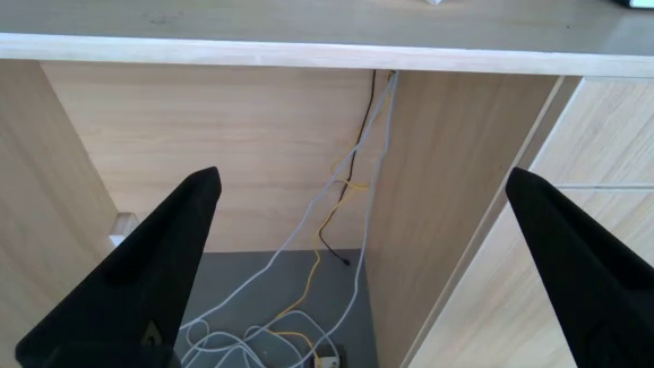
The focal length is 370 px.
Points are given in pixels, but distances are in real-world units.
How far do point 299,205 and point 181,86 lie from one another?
17.46 inches

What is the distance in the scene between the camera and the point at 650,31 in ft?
1.101

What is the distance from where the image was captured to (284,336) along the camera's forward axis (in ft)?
3.433

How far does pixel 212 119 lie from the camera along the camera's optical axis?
85.3 centimetres

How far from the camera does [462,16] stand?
334 millimetres

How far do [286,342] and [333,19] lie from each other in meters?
0.938

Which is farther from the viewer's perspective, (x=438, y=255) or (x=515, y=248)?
(x=438, y=255)

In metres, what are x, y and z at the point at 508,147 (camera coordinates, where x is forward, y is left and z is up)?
(0.407, -0.198, 0.039)

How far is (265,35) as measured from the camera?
0.283 metres

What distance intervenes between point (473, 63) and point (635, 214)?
36.0 centimetres

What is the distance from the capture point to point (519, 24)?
330 millimetres

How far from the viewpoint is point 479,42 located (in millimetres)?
306

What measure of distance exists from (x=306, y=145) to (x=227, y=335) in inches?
22.76

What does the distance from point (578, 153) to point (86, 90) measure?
2.861 ft

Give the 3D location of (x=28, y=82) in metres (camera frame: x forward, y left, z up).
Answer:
(0.721, 0.557, 0.190)

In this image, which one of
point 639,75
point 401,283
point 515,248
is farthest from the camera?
point 401,283

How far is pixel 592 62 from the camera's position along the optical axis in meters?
0.304

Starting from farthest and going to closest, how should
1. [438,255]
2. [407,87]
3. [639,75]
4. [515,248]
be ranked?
[407,87] → [438,255] → [515,248] → [639,75]

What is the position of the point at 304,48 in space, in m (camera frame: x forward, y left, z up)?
(0.283, 0.017, 0.100)

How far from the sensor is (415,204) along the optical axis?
707 mm

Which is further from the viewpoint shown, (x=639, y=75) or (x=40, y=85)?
(x=40, y=85)

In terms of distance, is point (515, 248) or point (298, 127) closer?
point (515, 248)

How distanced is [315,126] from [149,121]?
1.204 ft
